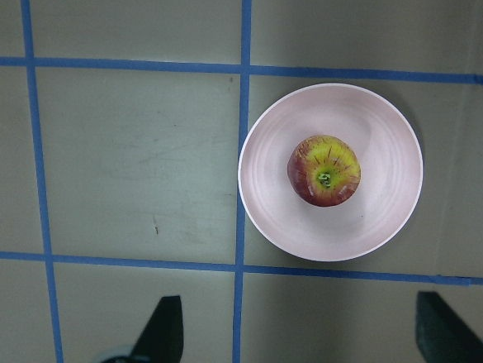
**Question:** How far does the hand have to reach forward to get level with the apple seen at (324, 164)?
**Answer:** 21 cm in the pointing direction.

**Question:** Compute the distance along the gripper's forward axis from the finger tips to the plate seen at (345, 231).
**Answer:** Close to 28 cm.

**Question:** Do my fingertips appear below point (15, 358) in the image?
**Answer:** No.

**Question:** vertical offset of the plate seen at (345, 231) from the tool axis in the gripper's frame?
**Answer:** Move the gripper 5 cm down.

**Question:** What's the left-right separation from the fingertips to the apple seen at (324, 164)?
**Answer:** I'd say 4 cm right.

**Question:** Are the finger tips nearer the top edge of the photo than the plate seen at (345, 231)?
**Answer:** No.

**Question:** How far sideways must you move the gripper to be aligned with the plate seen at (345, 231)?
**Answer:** Estimate: 8 cm right.

